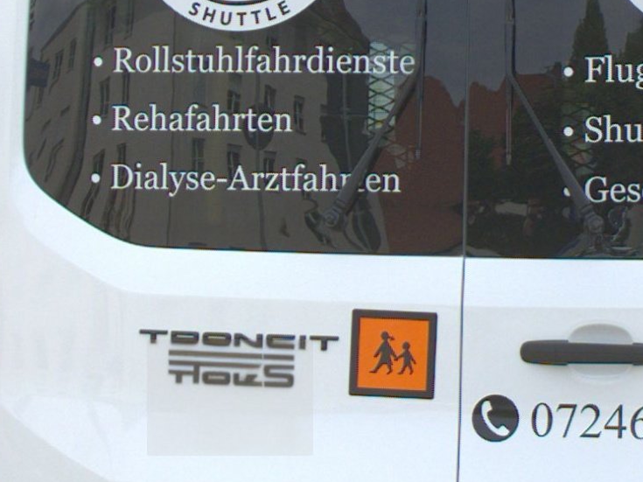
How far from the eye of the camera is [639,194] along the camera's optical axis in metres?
5.13

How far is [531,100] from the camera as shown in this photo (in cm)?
496

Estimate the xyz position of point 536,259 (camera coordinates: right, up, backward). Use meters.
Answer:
(0.36, -0.03, -5.04)

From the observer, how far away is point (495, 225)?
201 inches

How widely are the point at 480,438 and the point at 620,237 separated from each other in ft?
1.40

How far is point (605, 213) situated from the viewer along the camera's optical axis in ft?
16.4

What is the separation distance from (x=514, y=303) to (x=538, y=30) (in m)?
0.46

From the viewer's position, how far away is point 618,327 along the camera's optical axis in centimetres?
506

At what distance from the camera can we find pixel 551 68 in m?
5.05

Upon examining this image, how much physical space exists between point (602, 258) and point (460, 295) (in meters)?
0.28

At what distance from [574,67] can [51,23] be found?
95cm

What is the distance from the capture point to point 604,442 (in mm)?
5015

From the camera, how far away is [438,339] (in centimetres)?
509

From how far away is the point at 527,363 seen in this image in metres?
5.07

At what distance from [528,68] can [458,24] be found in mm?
163

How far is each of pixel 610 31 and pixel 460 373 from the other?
0.63 m

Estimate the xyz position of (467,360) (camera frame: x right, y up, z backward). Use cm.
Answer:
(25, -20, -503)

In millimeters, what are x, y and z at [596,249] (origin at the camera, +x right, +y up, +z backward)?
(466, -15, -5088)
